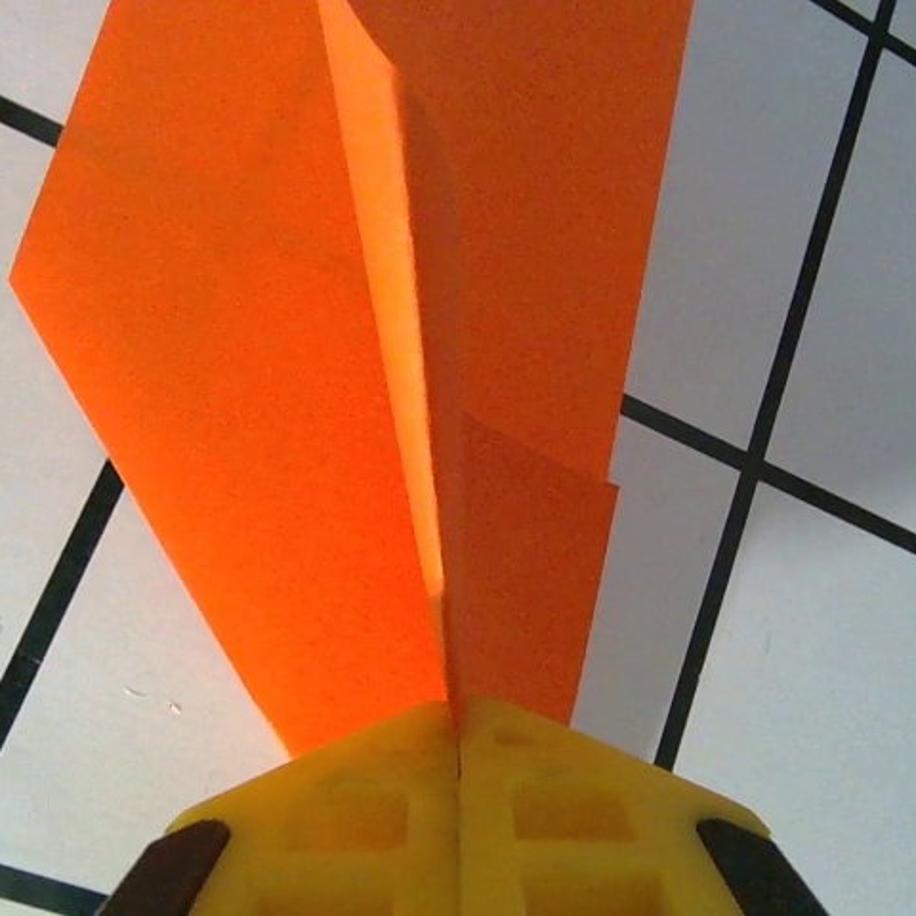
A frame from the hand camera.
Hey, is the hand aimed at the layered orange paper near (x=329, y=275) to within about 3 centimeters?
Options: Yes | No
No
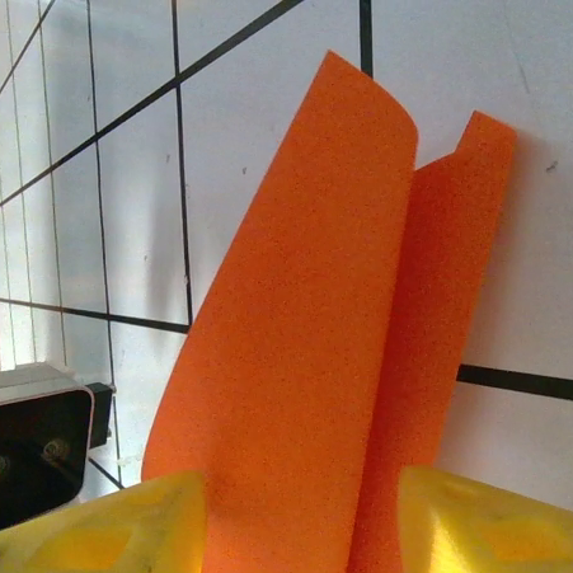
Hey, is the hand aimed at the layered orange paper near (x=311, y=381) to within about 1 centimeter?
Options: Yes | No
No
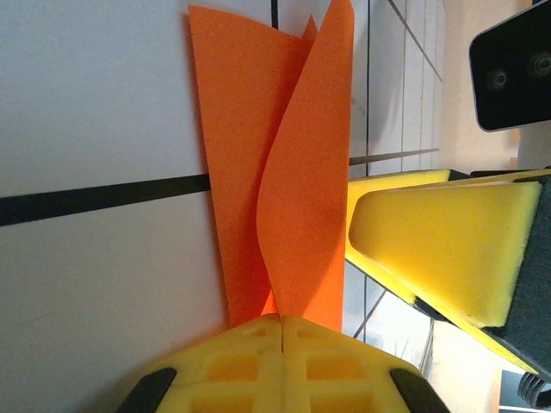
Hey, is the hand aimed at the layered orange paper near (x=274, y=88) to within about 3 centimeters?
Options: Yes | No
No
